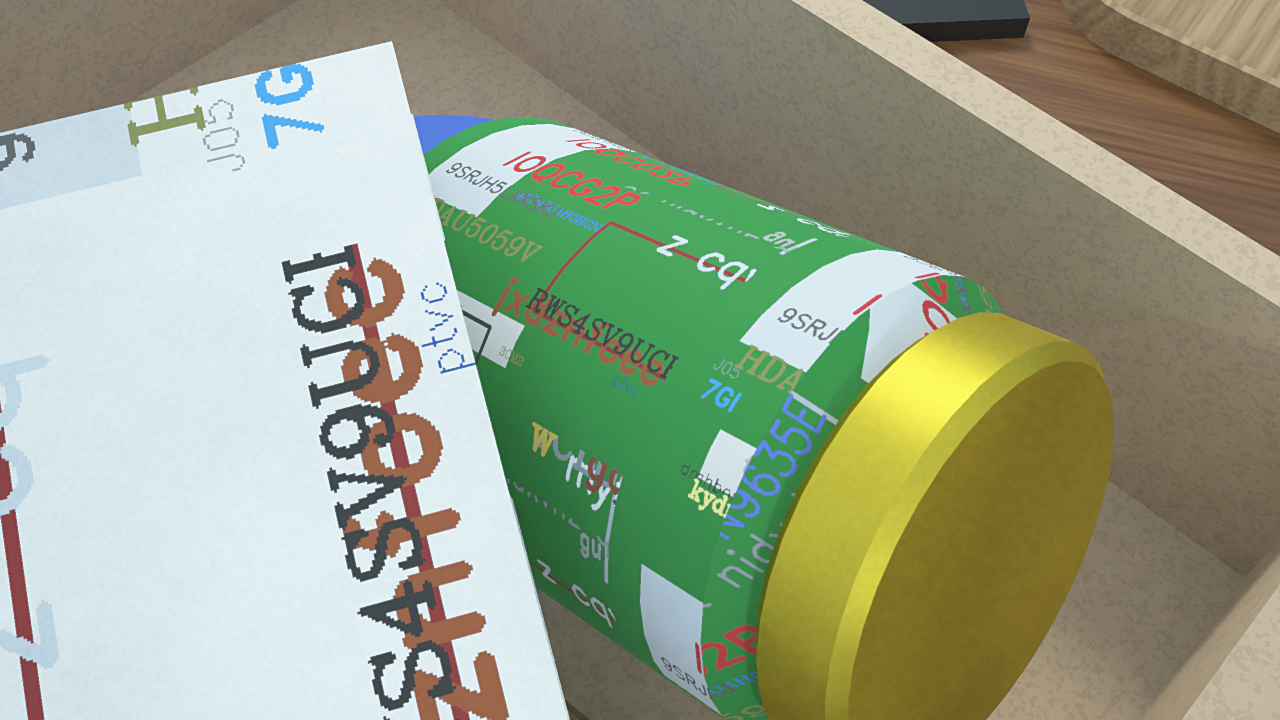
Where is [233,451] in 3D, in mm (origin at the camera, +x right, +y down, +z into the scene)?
(-53, 12, 176)

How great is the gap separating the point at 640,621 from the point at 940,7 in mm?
251

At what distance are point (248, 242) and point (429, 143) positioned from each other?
0.136 meters

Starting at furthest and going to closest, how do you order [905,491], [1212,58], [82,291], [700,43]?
[1212,58]
[700,43]
[82,291]
[905,491]

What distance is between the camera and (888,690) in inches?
6.82

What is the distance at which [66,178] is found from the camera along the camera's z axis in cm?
18.9

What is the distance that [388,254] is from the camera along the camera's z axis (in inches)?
7.31

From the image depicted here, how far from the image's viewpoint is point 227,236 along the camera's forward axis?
18.6 cm

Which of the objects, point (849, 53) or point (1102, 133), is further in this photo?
point (1102, 133)

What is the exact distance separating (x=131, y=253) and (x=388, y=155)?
1.46 inches

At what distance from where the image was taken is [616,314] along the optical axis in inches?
7.37

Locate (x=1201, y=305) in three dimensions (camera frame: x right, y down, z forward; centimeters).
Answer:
(10.3, -1.0, 25.1)

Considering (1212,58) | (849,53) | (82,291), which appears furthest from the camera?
(1212,58)

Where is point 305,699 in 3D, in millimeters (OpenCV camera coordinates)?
(-41, 41, 166)

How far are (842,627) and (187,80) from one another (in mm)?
266

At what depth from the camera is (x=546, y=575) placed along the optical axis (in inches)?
7.88

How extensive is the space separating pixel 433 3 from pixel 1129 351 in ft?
0.696

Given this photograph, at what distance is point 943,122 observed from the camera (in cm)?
26.9

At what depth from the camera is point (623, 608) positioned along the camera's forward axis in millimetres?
186

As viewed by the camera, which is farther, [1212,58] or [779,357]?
[1212,58]

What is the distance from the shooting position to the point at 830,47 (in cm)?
27.9

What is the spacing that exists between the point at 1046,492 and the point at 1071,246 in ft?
0.303

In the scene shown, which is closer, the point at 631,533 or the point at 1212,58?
the point at 631,533
